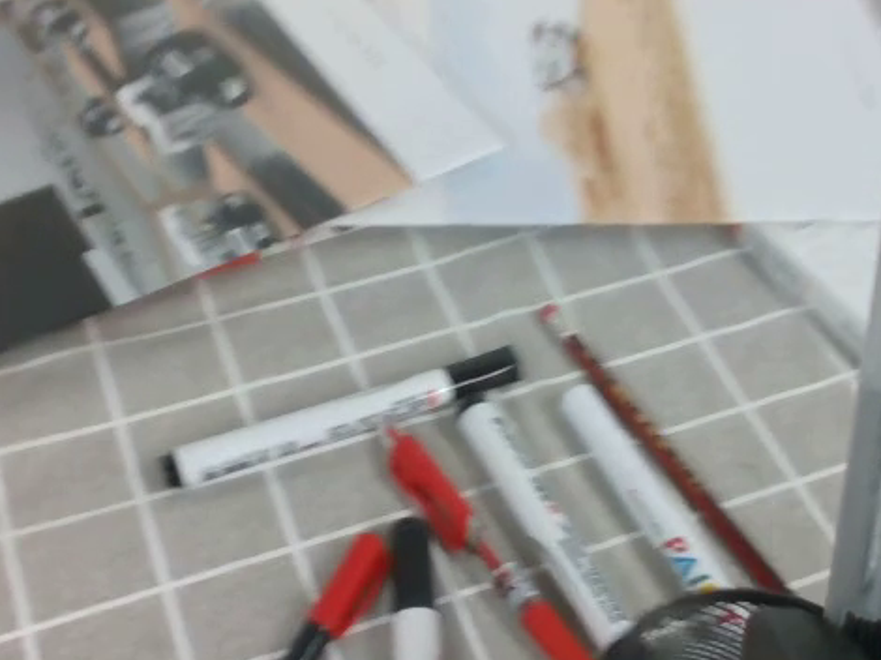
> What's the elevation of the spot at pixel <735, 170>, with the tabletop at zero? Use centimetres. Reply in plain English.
It's 1.8 centimetres up.
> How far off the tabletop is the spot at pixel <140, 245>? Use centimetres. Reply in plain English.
It's 2.2 centimetres up.
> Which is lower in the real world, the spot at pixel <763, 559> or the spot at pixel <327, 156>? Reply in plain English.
The spot at pixel <763, 559> is lower.
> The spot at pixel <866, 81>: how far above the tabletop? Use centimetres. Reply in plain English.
Its height is 1.7 centimetres.
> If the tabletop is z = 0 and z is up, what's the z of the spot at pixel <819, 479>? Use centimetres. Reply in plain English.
It's 0.0 centimetres up.
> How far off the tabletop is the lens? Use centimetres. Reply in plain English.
It's 36.5 centimetres up.
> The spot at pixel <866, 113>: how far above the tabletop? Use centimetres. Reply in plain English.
Its height is 1.7 centimetres.
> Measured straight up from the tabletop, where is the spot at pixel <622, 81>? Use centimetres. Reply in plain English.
It's 1.9 centimetres up.
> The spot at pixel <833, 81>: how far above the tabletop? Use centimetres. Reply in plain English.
Its height is 1.7 centimetres.
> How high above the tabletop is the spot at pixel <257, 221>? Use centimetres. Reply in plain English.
It's 2.4 centimetres up.
